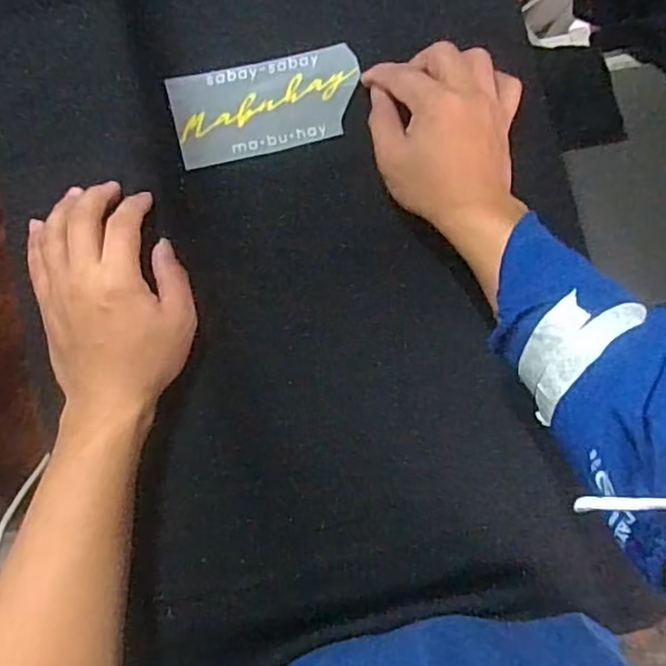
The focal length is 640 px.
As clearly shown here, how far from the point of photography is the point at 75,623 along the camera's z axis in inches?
13.41

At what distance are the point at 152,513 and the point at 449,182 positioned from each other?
11.68 inches

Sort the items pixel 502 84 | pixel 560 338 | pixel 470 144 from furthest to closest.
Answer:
pixel 502 84 > pixel 470 144 > pixel 560 338

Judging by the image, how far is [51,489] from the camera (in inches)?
14.85

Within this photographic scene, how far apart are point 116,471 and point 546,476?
0.925 ft

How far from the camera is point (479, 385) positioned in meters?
0.46

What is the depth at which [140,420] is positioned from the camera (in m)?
0.40

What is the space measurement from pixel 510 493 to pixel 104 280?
305 millimetres

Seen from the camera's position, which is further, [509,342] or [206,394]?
[206,394]

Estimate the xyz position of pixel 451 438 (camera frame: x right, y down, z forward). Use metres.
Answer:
(0.085, 0.075, 0.466)

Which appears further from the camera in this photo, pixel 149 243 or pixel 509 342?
pixel 149 243

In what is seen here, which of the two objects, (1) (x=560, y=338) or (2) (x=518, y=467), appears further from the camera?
(2) (x=518, y=467)

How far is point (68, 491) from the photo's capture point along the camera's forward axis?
37.2 centimetres

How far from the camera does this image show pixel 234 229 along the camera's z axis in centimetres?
46.1

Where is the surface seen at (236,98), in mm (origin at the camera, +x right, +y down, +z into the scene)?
(-71, -172, 461)

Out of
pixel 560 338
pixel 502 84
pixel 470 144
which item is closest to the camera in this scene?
pixel 560 338

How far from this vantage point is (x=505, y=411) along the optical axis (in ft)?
1.50

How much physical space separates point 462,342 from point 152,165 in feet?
0.85

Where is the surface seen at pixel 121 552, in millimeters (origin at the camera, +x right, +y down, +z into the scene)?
(-124, 128, 377)

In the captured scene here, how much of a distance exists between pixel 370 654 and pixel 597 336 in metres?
0.22

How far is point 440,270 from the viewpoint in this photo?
46.7cm

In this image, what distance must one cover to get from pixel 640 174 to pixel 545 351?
33.8 cm

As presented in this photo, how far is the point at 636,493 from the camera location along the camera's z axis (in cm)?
31.1
